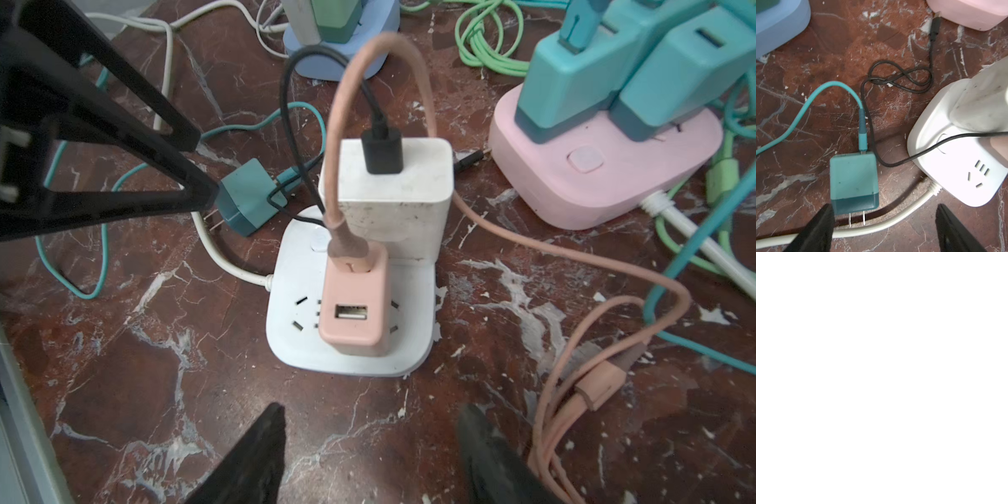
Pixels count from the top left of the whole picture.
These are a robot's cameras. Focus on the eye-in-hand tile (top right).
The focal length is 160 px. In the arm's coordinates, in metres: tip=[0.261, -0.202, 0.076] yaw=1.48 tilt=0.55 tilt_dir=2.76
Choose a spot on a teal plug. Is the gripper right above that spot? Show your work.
Teal plug: pixel (854, 180)
Where the gripper would land: (875, 190)
Error right in the picture: about -0.018 m
Error up in the picture: about 0.008 m
Picture right, in the arm's axes = (cos(yaw), sin(yaw)) = (cos(1.48), sin(1.48)) = (0.091, 0.996)
Picture up, in the arm's axes = (-sin(yaw), cos(yaw)) = (-0.996, 0.091)
Move = error right * picture right + error up * picture up = -0.018 * (0.091, 0.996) + 0.008 * (-0.996, 0.091) = (-0.010, -0.017) m
Goal = tip + move = (0.261, -0.202) + (-0.010, -0.017) = (0.251, -0.219) m
Distance to move = sqrt((-0.010)^2 + (-0.017)^2) = 0.01972 m
Lined up (within 0.02 m)? 0.01972 < 0.02, so yes
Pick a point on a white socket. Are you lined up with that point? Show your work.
White socket: pixel (964, 176)
Where the gripper would land: (875, 190)
Error right in the picture: about 0.085 m
Error up in the picture: about 0.008 m
Picture right, in the arm's axes = (cos(yaw), sin(yaw)) = (cos(1.48), sin(1.48)) = (0.091, 0.996)
Picture up, in the arm's axes = (-sin(yaw), cos(yaw)) = (-0.996, 0.091)
Move = error right * picture right + error up * picture up = 0.085 * (0.091, 0.996) + 0.008 * (-0.996, 0.091) = (0.000, 0.085) m
Goal = tip + move = (0.261, -0.202) + (0.000, 0.085) = (0.261, -0.117) m
Distance to move = sqrt(0.000^2 + 0.085^2) = 0.085 m
Lined up (within 0.02 m)? 0.085 >= 0.02, so no
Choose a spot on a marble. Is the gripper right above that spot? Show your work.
Marble: pixel (759, 130)
Where the gripper would land: (875, 190)
Error right in the picture: about -0.104 m
Error up in the picture: about 0.049 m
Picture right, in the arm's axes = (cos(yaw), sin(yaw)) = (cos(1.48), sin(1.48)) = (0.091, 0.996)
Picture up, in the arm's axes = (-sin(yaw), cos(yaw)) = (-0.996, 0.091)
Move = error right * picture right + error up * picture up = -0.104 * (0.091, 0.996) + 0.049 * (-0.996, 0.091) = (-0.058, -0.099) m
Goal = tip + move = (0.261, -0.202) + (-0.058, -0.099) = (0.203, -0.301) m
Distance to move = sqrt((-0.058)^2 + (-0.099)^2) = 0.115 m
Lined up (within 0.02 m)? 0.115 >= 0.02, so no
